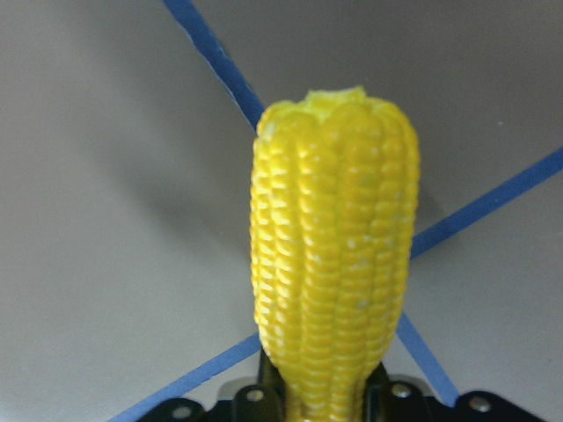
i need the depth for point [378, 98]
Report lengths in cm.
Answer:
~17.8 cm
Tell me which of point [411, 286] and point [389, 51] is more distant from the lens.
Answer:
point [411, 286]
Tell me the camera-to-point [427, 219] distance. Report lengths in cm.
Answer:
~19.3 cm
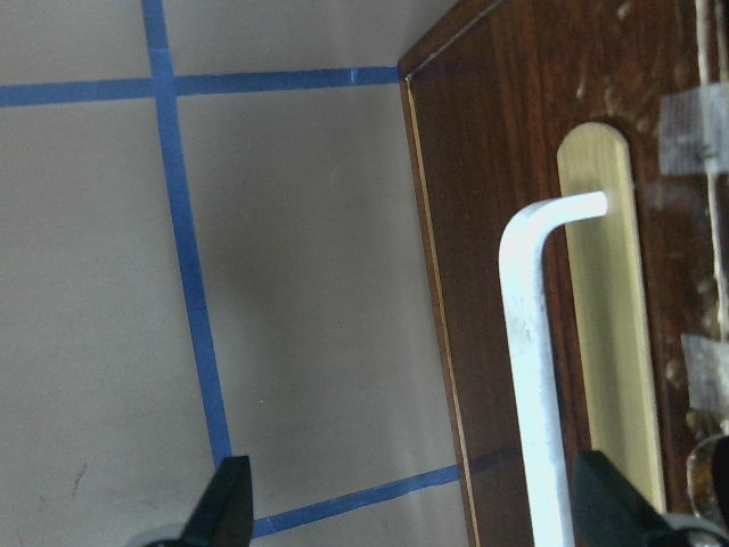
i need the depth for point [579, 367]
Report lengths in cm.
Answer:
~19.1 cm
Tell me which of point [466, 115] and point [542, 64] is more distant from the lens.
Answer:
point [466, 115]
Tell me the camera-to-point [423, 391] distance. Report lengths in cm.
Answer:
~32.1 cm
